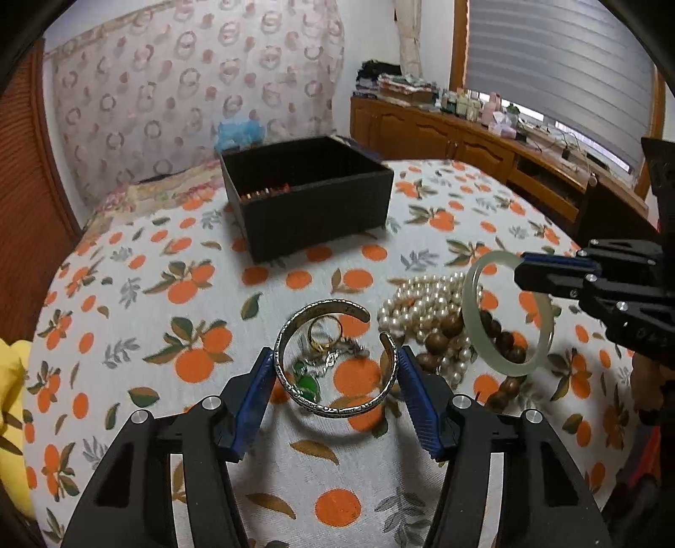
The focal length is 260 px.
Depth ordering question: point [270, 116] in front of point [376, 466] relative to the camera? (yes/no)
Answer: no
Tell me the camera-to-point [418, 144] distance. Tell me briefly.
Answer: I'd say 1447 millimetres.
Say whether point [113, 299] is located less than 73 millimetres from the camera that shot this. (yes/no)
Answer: no
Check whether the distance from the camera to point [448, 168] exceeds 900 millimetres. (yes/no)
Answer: no
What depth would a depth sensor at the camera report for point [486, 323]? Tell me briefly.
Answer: Roughly 138 millimetres.
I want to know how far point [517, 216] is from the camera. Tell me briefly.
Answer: That's 285 millimetres.
